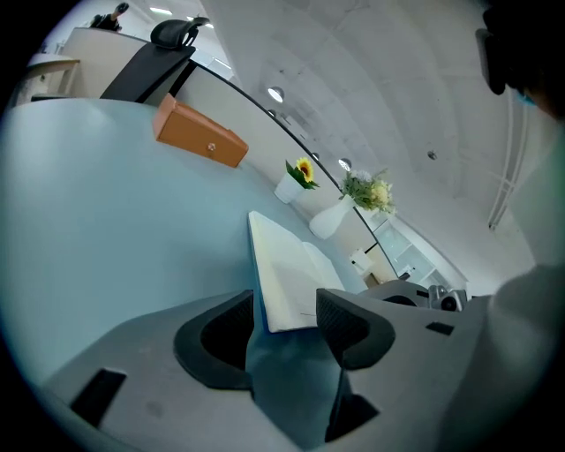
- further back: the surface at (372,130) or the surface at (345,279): the surface at (372,130)
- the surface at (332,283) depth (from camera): 0.3 m
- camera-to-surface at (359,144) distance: 3.9 m
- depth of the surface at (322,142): 5.0 m
